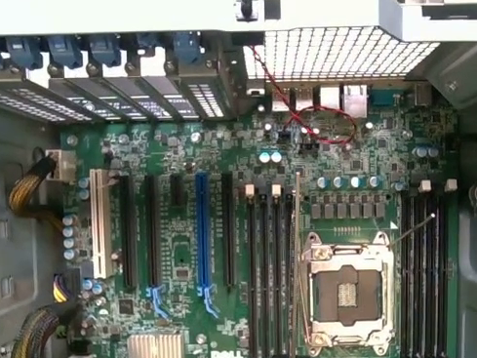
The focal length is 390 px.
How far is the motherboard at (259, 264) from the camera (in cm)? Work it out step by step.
True span: about 31.1 cm
Endpoints: (83, 278), (456, 249)
Apparent span = sqrt((456 - 83)^2 + (278 - 249)^2) = 374 px
Depth = focal length * true span / apparent span = 390 * 31.1 / 374 = 32.4 cm
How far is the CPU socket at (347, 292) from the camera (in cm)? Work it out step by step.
True span: about 8.4 cm
Endpoints: (347, 244), (347, 345)
Apparent span = 345 - 244 = 101 px
Depth = focal length * true span / apparent span = 390 * 8.4 / 101 = 32.4 cm
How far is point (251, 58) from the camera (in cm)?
23.3
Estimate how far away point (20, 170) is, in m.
0.275
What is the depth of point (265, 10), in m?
0.159
